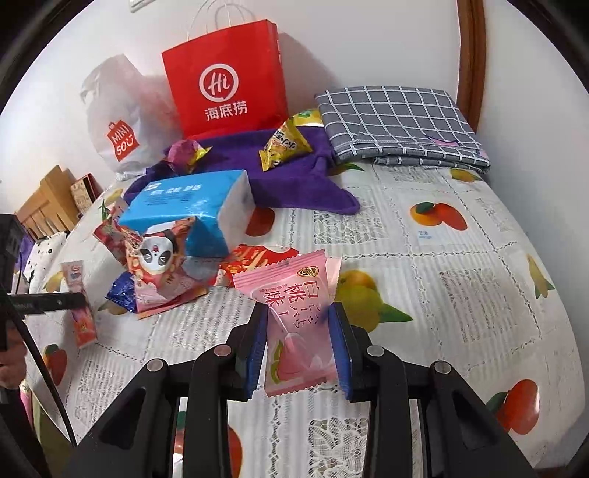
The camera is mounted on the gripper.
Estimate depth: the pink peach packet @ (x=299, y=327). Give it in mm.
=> 111 millimetres.
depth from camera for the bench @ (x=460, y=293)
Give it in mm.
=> 168 millimetres.
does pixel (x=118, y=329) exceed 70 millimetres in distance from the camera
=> Yes.
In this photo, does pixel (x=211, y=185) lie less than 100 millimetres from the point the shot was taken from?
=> No.
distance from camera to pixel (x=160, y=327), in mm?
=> 173 millimetres.
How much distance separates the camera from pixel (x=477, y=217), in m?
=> 0.233 metres.
